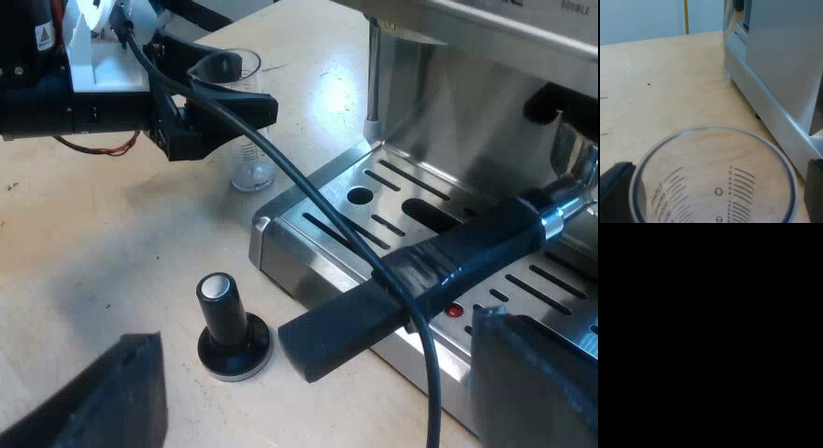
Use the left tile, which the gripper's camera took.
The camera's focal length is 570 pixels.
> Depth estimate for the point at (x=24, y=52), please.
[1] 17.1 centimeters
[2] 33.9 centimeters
[2]
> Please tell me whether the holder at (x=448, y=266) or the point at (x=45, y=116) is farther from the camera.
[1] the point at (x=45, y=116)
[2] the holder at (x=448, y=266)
[1]
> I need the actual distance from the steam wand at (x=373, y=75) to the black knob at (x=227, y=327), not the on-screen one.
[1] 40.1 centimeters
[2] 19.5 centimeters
[2]
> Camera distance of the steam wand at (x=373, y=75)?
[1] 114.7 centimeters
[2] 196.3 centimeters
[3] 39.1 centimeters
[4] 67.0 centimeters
[3]
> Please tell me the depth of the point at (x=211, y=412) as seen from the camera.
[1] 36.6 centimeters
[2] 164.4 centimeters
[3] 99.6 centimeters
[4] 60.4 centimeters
[1]
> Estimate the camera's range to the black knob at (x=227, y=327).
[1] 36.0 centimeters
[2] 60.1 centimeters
[1]
